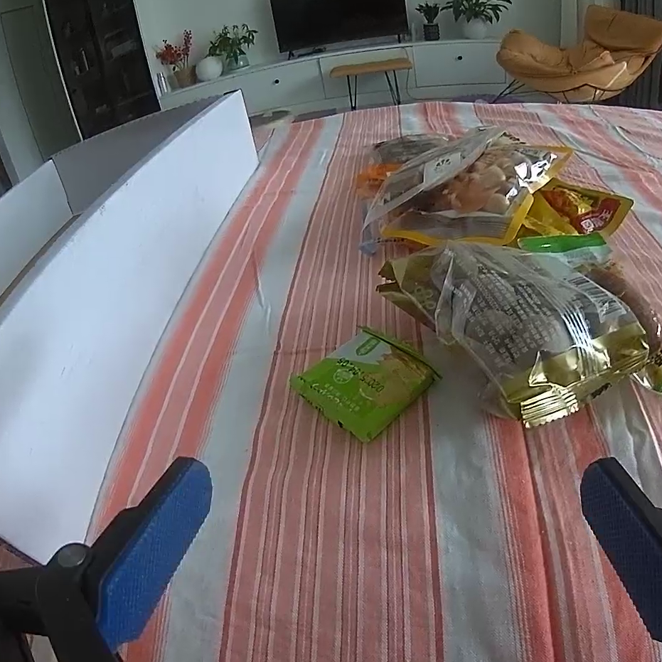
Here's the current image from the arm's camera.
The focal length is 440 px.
Which way do you tap the yellow-red packet at x=583, y=205, left or right in this view, to close the gap between it and the small green packet at x=362, y=383?
Answer:
left
Trimming the image upward from its lower edge, which of the small green packet at x=362, y=383 or the yellow-red packet at x=583, y=205 is the first to be trimmed off?
Answer:
the small green packet
Which way do you tap the yellow-red packet at x=583, y=205, right or left in this view, to open the gap between it and the small green packet at x=362, y=383?
Answer:
right
In a depth image where larger numbers mean farther from the camera, which would have the larger value, the yellow-red packet at x=583, y=205 or the small green packet at x=362, y=383?
Answer:
the yellow-red packet
Suppose you skip the small green packet at x=362, y=383 except when it is nearer the camera than the yellow-red packet at x=583, y=205. Do you skip the small green packet at x=362, y=383?
Answer:
no
